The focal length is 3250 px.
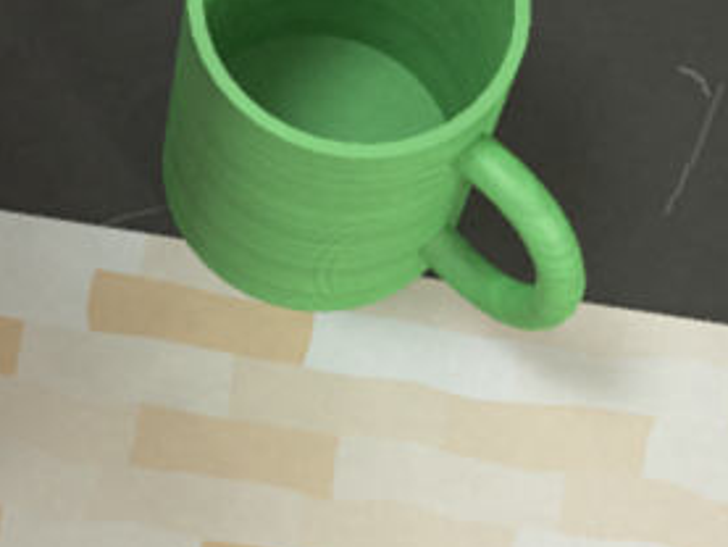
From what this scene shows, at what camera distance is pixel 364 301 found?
750 millimetres

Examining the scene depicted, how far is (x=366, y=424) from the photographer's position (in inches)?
29.29

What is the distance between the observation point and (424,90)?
0.770m

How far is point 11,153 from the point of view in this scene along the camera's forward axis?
0.757 m

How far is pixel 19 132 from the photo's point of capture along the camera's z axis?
2.491ft

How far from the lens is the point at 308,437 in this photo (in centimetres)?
74.1
